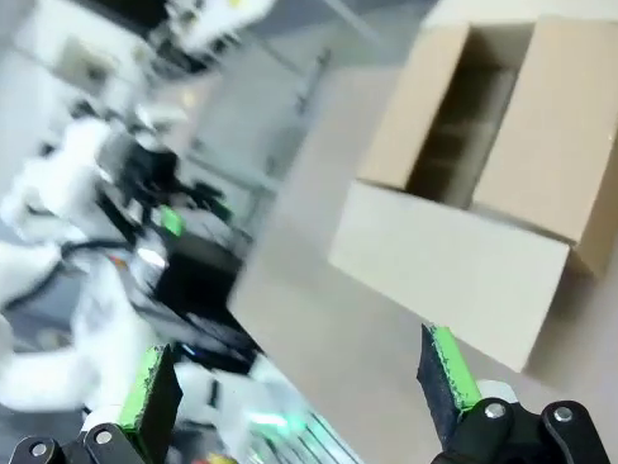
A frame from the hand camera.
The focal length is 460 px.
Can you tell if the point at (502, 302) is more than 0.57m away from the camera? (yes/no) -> no
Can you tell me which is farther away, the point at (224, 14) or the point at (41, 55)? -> the point at (41, 55)
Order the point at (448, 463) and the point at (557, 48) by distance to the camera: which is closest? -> the point at (448, 463)
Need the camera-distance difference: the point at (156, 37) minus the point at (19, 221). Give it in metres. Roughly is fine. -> roughly 4.2m
